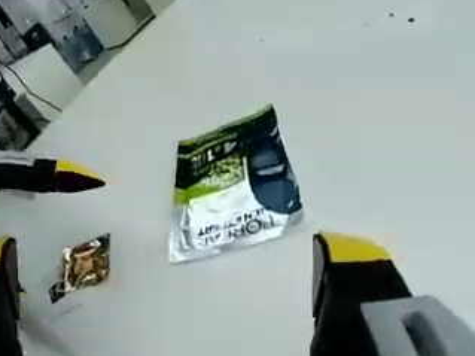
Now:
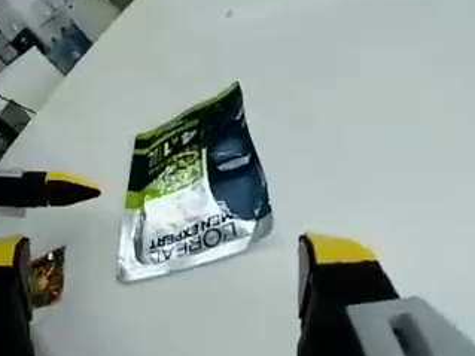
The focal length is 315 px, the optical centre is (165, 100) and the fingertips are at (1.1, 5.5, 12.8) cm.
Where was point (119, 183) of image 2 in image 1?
[166, 181]
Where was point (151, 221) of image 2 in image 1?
[198, 213]
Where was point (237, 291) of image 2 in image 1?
[273, 273]
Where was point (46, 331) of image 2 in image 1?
[92, 311]
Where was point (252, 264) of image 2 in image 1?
[286, 247]
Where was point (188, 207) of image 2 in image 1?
[232, 203]
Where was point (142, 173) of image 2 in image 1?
[186, 174]
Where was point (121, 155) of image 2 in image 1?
[166, 159]
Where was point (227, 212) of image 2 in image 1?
[265, 207]
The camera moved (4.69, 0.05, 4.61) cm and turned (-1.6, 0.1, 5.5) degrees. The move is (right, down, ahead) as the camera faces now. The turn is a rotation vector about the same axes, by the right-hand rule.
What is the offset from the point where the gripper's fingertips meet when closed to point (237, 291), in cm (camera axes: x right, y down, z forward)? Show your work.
Match in image 1: (273, 273)
Lens distortion: too large to triangulate
Depth by eye ≈ 13.9 cm
Right of the camera ≈ 3.8 cm
Down from the camera ≈ 10.0 cm
Offset = (right, down, depth) − fingertips = (3.8, 10.0, 13.9) − (1.1, 5.5, 12.8) = (2.7, 4.5, 1.1) cm
Would the fingertips close on that exact spot? no
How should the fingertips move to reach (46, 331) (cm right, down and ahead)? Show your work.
Match in image 1: (92, 311)
Lens distortion: too large to triangulate
Depth by eye ≈ 18.6 cm
Right of the camera ≈ -9.4 cm
Down from the camera ≈ 18.3 cm
Offset = (right, down, depth) − fingertips = (-9.4, 18.3, 18.6) − (1.1, 5.5, 12.8) = (-10.5, 12.8, 5.8) cm
Would the fingertips close on that exact spot? no
